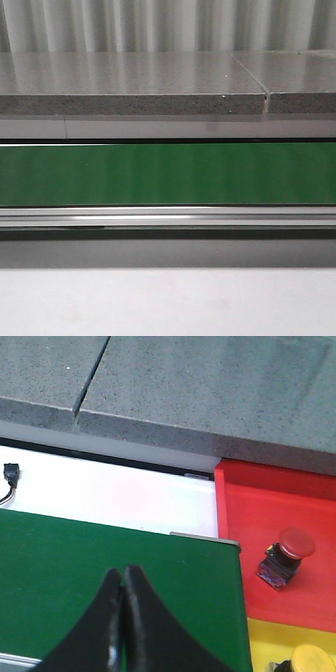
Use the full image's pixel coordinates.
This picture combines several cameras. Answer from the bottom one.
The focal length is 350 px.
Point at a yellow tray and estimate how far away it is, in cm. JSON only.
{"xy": [263, 650], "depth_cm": 37.6}
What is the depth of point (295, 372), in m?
0.623
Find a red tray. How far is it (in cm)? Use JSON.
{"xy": [295, 508], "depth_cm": 52.6}
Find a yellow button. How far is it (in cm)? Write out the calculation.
Pixel: (311, 665)
Edge pixels: (290, 661), (333, 661)
Apparent span = 333 - 290 = 43 px
Actual span ≈ 3.7 cm
Distance = focal length * actual span / apparent span = 350 * 3.7 / 43 = 30.1 cm
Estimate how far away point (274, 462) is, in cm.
49.8
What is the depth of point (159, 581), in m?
0.348
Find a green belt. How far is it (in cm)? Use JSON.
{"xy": [39, 564], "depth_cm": 34.8}
